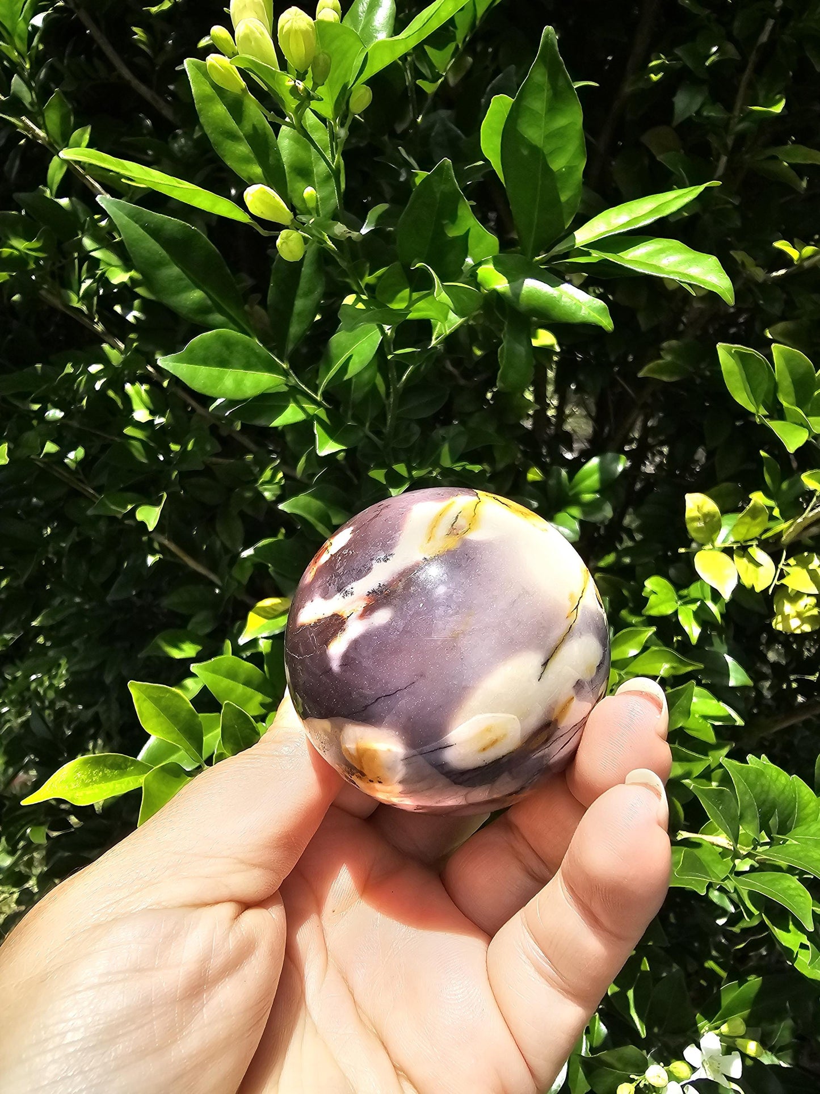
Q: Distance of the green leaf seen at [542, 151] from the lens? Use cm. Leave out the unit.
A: 24.0
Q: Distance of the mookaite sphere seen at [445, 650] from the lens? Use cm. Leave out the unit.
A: 23.0
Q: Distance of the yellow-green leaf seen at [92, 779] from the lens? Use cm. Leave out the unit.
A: 28.3
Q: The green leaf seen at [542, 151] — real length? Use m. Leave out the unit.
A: 0.051
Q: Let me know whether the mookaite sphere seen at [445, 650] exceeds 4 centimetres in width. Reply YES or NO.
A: YES.
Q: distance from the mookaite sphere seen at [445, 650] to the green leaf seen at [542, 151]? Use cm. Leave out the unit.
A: 11.1
